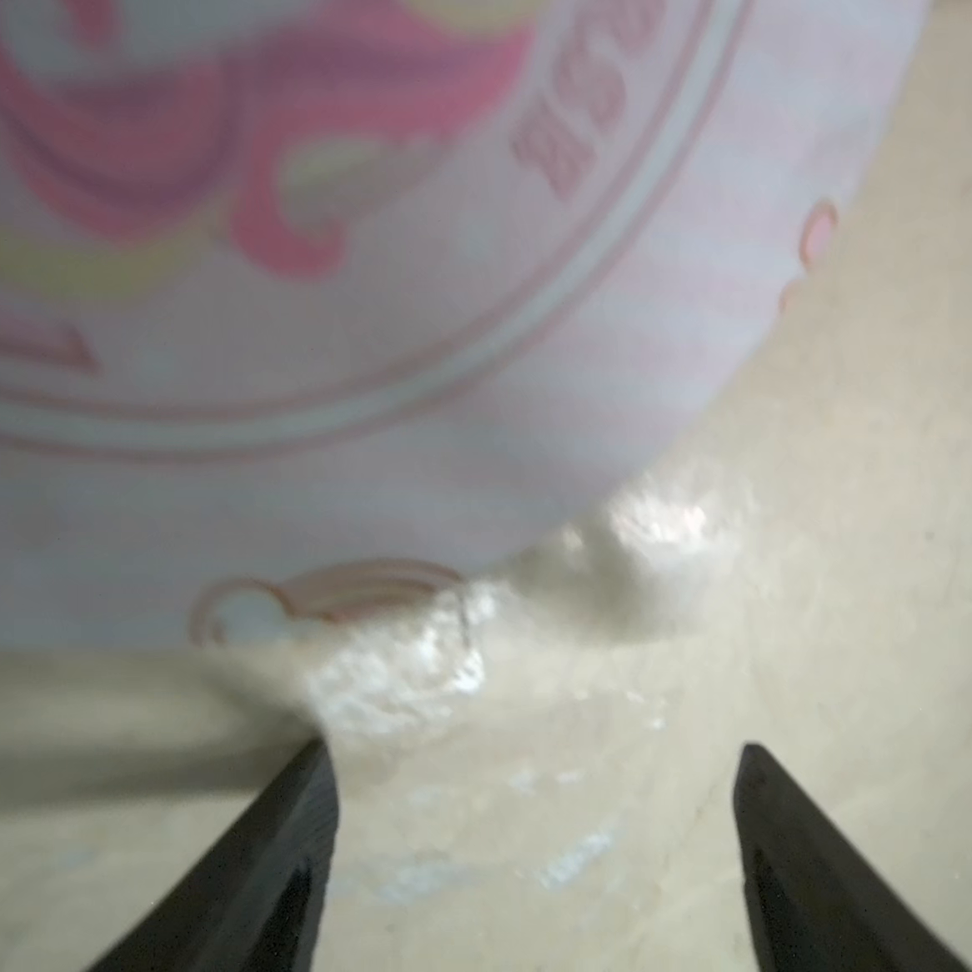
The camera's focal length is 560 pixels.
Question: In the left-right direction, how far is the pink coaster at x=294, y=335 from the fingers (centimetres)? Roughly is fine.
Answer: Just about 3cm left.

